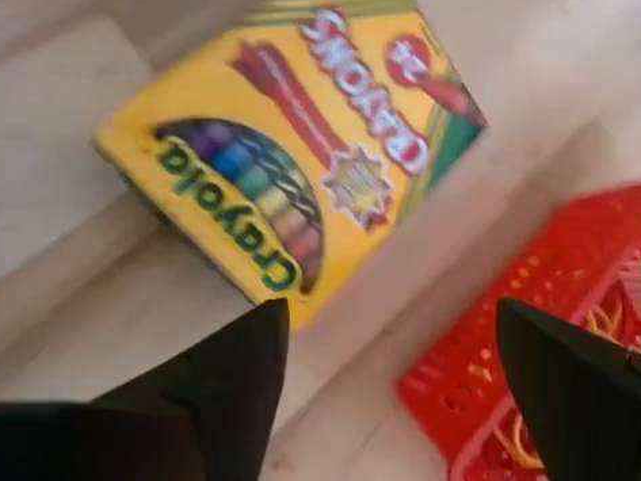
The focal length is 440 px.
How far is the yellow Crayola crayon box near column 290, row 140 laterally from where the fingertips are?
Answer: left by 28 millimetres
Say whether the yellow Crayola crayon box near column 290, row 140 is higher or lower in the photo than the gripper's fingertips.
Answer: higher
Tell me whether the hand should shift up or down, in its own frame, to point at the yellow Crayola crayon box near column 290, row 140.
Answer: up
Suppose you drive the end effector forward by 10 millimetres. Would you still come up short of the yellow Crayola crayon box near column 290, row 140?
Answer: yes
